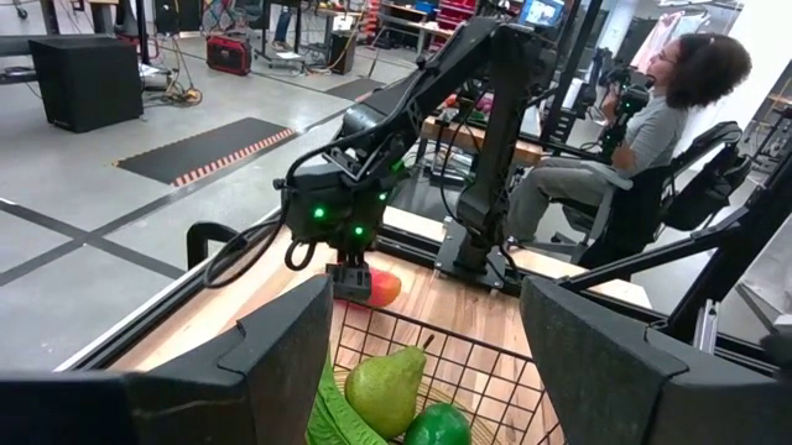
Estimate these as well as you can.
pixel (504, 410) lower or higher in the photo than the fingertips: lower
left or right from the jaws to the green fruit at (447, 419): right
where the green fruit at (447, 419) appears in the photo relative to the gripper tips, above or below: below
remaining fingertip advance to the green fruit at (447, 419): 0.217 metres
